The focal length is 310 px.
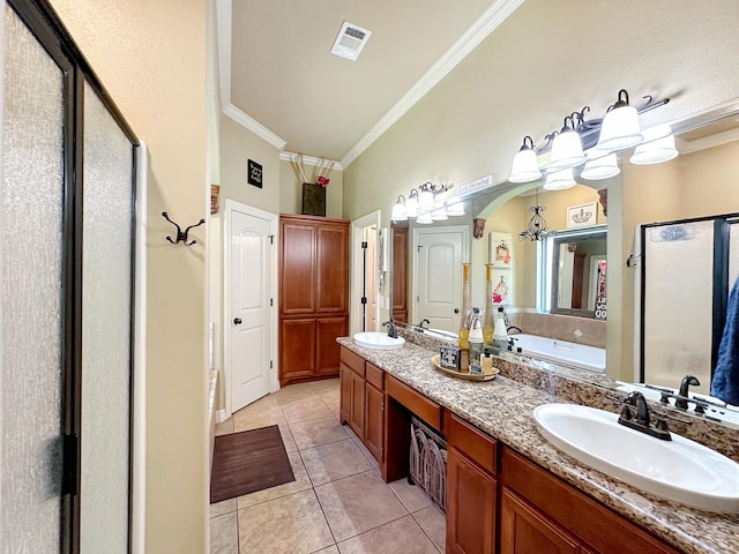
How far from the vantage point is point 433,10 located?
6.02 ft

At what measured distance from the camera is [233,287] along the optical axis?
306 cm

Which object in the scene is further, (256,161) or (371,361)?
(256,161)

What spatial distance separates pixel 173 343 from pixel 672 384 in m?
1.93

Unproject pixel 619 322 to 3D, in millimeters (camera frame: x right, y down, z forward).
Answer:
(1084, 198, 1337)

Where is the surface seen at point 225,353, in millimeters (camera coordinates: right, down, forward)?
(-1387, 741, 2977)

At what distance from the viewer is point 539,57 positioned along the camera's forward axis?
5.32 feet

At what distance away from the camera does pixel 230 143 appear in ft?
9.80

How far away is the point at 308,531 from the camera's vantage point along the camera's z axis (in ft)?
5.54

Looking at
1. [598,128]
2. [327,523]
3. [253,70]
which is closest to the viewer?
[598,128]

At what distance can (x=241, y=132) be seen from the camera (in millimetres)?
3133

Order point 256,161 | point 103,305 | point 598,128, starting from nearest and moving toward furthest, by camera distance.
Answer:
1. point 103,305
2. point 598,128
3. point 256,161

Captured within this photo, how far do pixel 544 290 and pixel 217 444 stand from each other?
2.68 m

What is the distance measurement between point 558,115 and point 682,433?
4.68 feet

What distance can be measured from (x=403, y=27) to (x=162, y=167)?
173 cm

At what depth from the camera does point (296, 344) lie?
3834mm

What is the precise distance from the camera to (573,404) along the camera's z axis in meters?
1.35

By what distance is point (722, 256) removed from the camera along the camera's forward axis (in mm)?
1069

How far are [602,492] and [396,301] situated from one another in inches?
84.7

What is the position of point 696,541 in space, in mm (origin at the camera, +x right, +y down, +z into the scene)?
(704, 570, 664)

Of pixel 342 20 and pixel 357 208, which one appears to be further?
pixel 357 208

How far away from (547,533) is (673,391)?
0.72 meters

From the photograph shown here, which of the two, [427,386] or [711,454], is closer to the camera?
[711,454]
